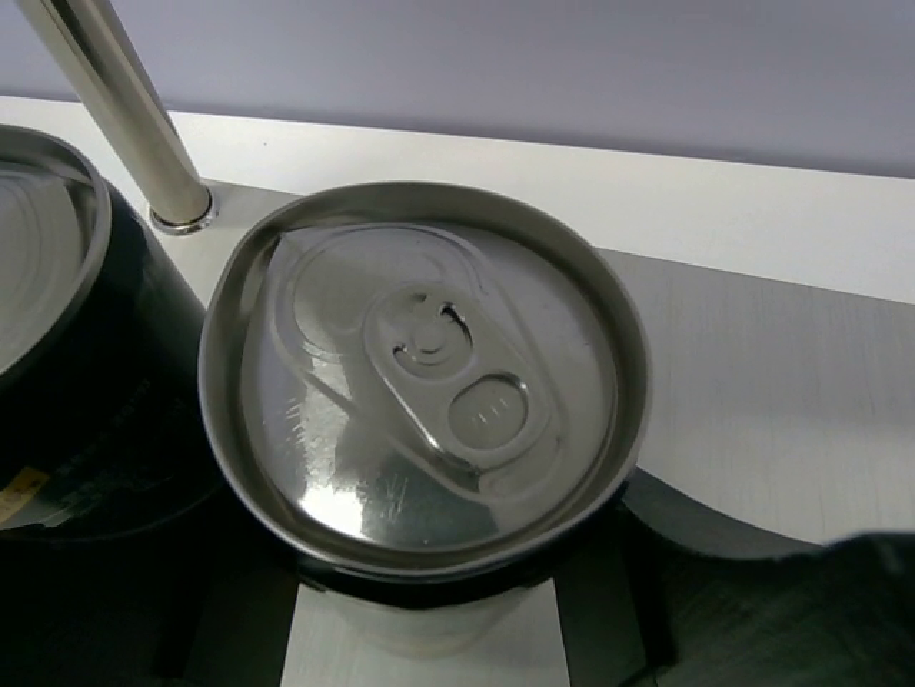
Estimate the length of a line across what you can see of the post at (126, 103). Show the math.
Real size ≈ 2.4 cm
Edges: (96, 122), (152, 87)
Size in the image = √((152 − 96)² + (122 − 87)²) = 66 px
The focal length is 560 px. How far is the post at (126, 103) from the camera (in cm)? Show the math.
Depth = focal length × real size / size in the image = 560 × 2.4 / 66 = 20.4 cm
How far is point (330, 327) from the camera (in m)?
0.092
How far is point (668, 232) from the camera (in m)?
0.342
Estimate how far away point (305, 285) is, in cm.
9.6
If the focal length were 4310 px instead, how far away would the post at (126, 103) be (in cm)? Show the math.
Depth = focal length × real size / size in the image = 4310 × 2.4 / 66 = 156.7 cm
